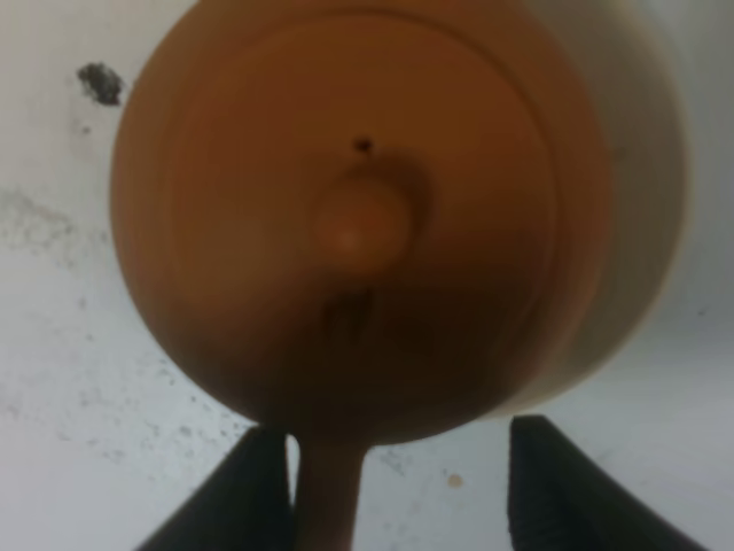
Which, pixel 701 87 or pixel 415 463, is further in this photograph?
pixel 415 463

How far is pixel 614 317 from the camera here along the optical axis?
0.161 metres

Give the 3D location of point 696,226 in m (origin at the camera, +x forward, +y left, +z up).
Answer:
(0.158, -0.073, 0.011)

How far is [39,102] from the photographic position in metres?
0.173

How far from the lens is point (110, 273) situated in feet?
0.585

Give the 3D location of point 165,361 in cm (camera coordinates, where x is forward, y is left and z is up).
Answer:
(18.1, 5.3, -2.2)

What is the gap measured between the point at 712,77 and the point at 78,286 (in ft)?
0.517

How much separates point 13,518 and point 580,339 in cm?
16.0

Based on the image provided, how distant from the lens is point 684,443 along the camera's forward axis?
16.7 centimetres

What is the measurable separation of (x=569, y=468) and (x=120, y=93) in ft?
0.438

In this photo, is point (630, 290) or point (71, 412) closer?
point (630, 290)

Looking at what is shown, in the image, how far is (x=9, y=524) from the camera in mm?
195

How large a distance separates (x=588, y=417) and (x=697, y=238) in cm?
4.8

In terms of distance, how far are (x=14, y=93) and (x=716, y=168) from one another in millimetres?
166

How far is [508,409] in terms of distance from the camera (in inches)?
6.72

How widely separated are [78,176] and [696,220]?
0.147 meters

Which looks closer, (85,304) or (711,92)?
(711,92)

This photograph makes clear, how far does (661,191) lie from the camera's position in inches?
6.06

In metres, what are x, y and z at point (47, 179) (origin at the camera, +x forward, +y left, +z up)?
(0.176, 0.080, 0.024)

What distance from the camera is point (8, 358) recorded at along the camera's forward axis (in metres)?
0.186

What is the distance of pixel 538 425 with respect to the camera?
112 millimetres
